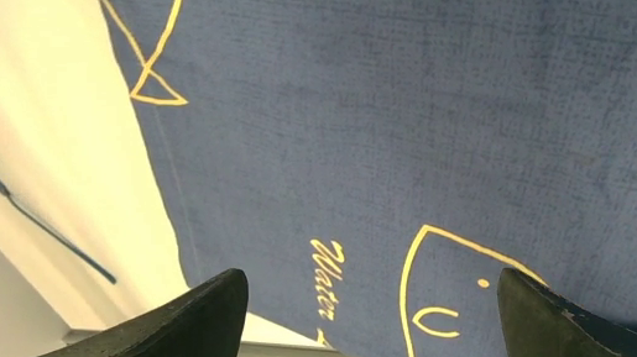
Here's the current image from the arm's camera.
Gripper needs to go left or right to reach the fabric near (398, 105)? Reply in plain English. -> Relative to the gripper, the fabric near (398, 105) is on the right.
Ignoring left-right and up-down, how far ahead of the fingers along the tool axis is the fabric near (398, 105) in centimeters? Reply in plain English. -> To be level with the fabric near (398, 105), the gripper must still advance 11 cm.
